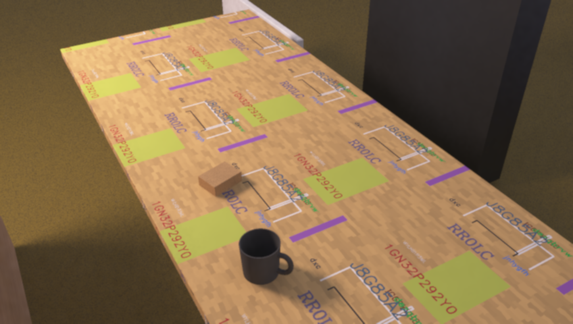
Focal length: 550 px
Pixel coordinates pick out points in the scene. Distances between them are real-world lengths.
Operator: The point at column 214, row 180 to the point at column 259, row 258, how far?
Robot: roughly 29.0 cm
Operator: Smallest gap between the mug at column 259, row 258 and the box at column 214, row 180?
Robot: roughly 19.7 cm
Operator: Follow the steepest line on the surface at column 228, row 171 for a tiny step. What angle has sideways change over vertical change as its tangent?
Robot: roughly 90°
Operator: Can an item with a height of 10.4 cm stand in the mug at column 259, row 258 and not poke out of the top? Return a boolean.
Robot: false
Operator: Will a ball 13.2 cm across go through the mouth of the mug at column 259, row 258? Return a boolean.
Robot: false
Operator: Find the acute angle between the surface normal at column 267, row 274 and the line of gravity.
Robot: roughly 87°
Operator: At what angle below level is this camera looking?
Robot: roughly 37°
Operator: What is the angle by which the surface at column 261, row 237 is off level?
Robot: roughly 87°
